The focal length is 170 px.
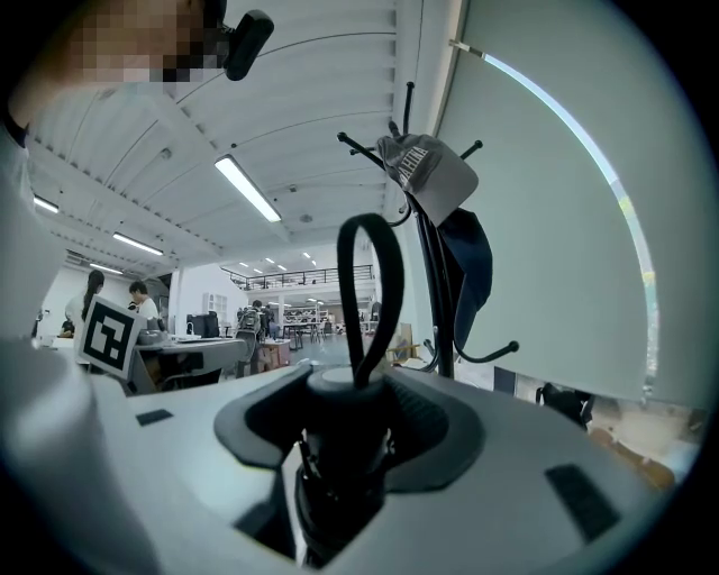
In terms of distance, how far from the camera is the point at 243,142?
1.249m

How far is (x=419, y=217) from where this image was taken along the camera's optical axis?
0.335m

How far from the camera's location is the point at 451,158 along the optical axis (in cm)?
22.1

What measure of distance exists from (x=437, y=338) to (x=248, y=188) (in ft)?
6.930

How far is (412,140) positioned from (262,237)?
3627mm

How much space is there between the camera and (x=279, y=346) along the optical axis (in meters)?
2.617

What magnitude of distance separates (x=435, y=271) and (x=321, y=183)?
2.303 metres

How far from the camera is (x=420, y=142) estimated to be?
234 millimetres

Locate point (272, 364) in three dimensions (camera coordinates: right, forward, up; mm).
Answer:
(-1399, 2583, -1368)

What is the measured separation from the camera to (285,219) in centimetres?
275.4

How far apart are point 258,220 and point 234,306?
2757mm

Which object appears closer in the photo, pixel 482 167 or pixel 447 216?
pixel 447 216

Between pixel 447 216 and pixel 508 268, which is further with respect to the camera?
pixel 508 268

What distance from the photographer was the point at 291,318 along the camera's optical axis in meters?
3.857

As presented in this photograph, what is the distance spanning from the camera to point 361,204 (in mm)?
2618

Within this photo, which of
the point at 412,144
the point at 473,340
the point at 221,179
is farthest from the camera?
the point at 221,179

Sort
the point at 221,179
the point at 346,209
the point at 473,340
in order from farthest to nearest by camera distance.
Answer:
the point at 346,209, the point at 221,179, the point at 473,340

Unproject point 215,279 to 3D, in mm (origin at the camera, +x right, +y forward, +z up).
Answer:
(-3643, 3714, 145)

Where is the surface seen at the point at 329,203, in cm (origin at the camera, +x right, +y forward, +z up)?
(-38.8, 251.3, 127.7)

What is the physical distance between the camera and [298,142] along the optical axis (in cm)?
142.5

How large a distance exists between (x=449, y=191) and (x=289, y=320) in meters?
4.129

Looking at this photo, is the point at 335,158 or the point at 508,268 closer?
the point at 508,268

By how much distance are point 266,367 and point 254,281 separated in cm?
226.9
